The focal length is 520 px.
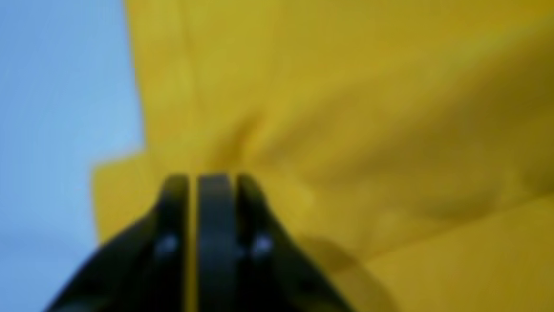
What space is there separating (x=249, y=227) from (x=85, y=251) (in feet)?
0.292

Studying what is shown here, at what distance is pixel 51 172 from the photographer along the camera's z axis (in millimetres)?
179

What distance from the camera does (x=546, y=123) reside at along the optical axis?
0.500 ft

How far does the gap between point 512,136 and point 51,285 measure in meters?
0.149

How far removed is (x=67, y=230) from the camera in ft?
0.560

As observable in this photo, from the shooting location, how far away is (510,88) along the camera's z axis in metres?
0.155

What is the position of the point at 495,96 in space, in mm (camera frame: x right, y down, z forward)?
(59, -15, 155)

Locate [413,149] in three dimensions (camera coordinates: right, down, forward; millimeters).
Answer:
(38, -1, 155)

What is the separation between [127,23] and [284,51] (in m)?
0.059

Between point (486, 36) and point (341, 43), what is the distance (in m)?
0.041

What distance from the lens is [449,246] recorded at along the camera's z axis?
15.0cm

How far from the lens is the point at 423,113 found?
6.13 inches

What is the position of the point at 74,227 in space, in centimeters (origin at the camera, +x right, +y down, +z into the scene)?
(-7.0, 2.4, 17.1)

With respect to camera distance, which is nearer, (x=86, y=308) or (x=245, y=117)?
(x=86, y=308)

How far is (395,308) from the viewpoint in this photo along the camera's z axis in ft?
0.480

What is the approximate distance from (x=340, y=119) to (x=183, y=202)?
0.071 m

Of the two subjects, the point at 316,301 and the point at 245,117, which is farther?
the point at 245,117

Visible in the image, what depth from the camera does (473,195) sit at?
0.151 meters

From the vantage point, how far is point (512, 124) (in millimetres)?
153

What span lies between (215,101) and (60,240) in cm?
7.1
